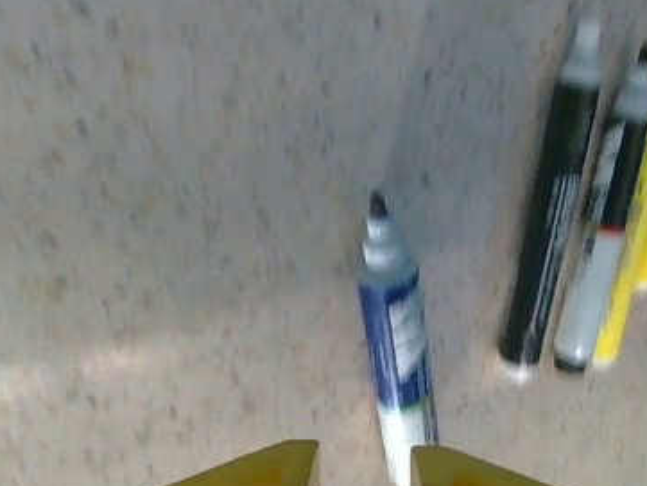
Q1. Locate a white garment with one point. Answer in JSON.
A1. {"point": null}

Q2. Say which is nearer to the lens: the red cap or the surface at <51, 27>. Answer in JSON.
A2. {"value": null}

Q3. From the camera, how far is the uncapped blue pen (centimetres)? Answer in JSON.
A3. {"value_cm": 21.0}

